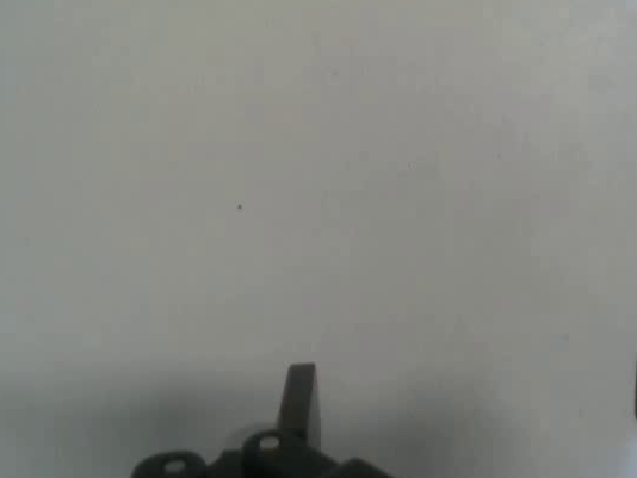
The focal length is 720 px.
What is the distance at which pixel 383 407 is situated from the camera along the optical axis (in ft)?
1.00

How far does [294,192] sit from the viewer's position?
11.91 inches

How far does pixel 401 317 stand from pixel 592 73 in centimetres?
12.6

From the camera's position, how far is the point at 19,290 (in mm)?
311

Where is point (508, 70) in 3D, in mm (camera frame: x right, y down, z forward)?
(77, -68, 294)

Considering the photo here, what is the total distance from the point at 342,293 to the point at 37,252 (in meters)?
0.13

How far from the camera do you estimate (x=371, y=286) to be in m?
0.30

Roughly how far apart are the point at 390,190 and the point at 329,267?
0.136ft

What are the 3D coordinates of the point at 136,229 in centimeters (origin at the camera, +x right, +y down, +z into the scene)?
(-7.6, -0.4, 30.6)

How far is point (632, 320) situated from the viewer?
0.30 m

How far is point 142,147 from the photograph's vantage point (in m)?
0.30

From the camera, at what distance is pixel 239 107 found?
302 mm

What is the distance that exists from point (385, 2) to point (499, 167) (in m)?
0.08

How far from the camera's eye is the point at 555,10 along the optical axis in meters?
0.29

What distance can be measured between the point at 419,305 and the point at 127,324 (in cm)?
12.4

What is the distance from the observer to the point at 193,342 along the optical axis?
309 mm

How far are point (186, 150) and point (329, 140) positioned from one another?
60 millimetres

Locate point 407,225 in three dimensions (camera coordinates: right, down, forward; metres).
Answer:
(0.037, -0.006, 0.300)
